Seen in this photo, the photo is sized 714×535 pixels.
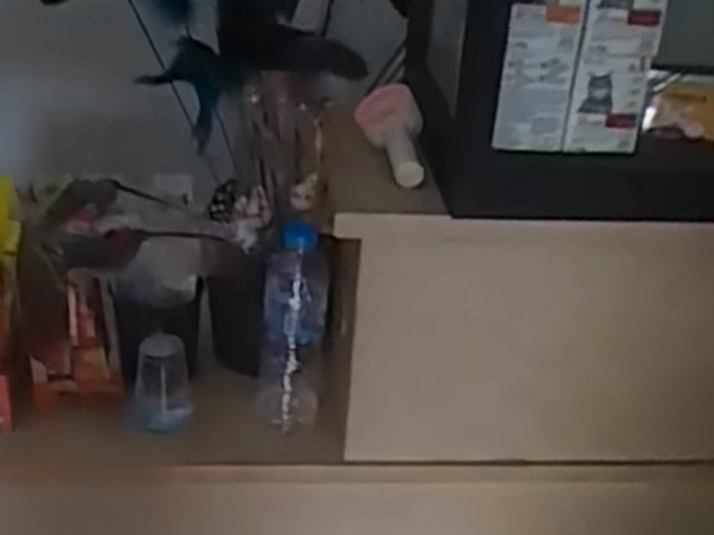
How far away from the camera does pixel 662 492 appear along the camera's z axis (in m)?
1.082

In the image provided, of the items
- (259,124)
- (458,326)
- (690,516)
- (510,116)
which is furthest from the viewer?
(690,516)

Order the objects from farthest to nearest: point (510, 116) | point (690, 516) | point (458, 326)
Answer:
point (690, 516)
point (458, 326)
point (510, 116)

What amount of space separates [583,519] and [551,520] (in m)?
0.037

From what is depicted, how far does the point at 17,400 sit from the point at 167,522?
198 millimetres

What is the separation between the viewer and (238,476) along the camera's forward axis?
40.00 inches

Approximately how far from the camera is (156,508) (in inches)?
40.27

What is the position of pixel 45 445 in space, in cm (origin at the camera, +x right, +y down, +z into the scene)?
(-31.8, 18.1, 100.8)

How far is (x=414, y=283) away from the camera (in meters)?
0.921

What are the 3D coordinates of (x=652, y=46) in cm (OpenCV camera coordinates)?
(24.4, -18.3, 82.2)

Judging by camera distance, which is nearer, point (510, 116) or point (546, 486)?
point (510, 116)

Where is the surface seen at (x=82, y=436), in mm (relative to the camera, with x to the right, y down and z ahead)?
(-283, 174, 1021)

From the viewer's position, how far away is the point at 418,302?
0.945 metres

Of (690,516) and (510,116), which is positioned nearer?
(510,116)

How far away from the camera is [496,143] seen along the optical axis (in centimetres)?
86.3

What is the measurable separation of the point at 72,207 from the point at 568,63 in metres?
0.419

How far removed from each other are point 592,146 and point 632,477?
0.406 m

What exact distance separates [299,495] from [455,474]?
0.166 m

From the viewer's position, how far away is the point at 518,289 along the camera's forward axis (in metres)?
0.943

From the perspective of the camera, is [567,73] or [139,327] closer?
[567,73]

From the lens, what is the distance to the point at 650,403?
3.431 feet

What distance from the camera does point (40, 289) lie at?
3.427 ft

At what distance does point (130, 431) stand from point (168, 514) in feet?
0.312
